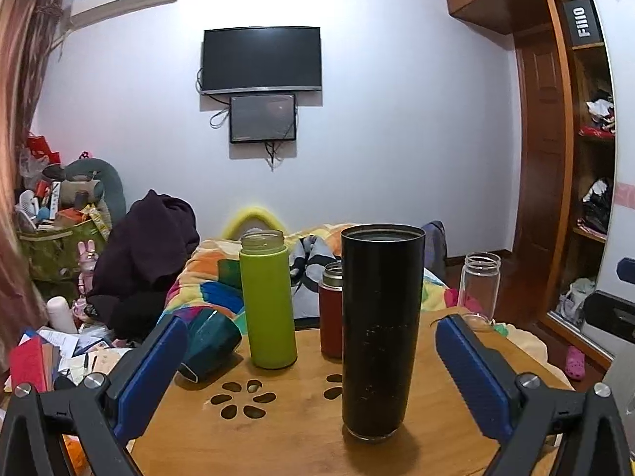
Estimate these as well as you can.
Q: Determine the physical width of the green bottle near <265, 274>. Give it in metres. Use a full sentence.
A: A gripper closing on the green bottle near <265, 274> needs an opening of about 0.058 m.
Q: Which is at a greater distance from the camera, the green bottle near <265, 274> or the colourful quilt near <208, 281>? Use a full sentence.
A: For the green bottle near <265, 274> versus the colourful quilt near <208, 281>, the deeper object is the colourful quilt.
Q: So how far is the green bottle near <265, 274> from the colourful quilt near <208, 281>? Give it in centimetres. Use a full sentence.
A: As the crow flies, the green bottle near <265, 274> to the colourful quilt near <208, 281> is 56.2 cm.
